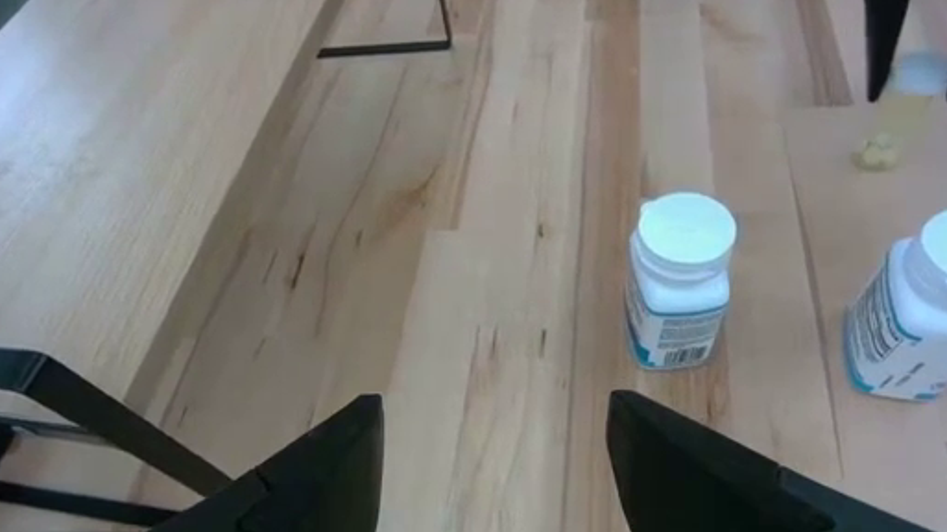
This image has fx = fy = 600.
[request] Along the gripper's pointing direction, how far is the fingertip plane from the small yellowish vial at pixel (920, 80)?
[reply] 22.7 centimeters.
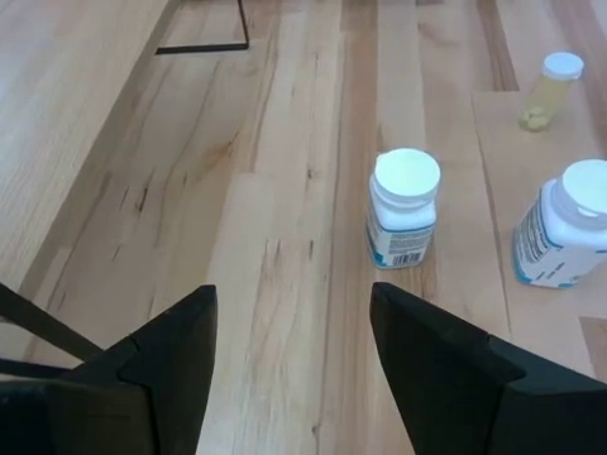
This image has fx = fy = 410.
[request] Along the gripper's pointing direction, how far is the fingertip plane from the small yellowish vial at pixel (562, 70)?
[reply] 23.5 centimeters.
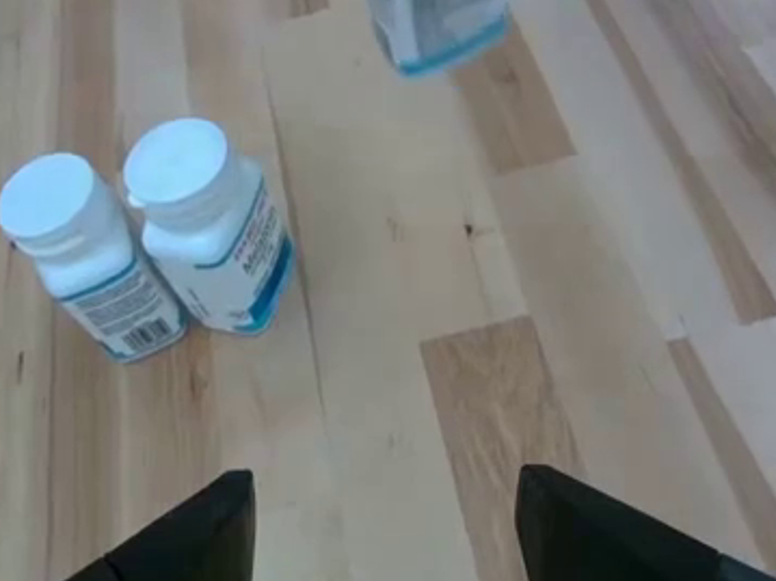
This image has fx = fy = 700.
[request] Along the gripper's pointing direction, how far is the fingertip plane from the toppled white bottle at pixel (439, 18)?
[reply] 19.1 centimeters.
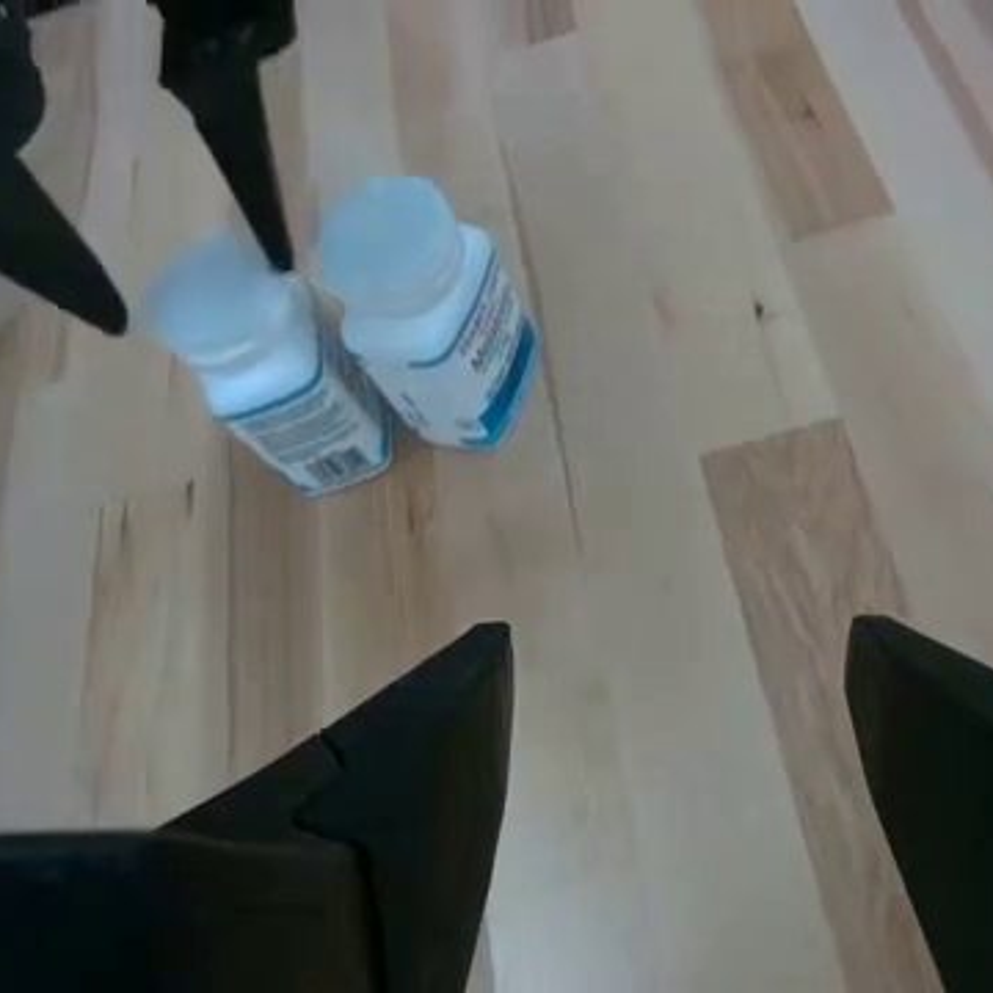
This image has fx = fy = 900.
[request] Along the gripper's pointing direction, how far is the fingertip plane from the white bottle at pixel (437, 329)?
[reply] 15.9 centimeters.
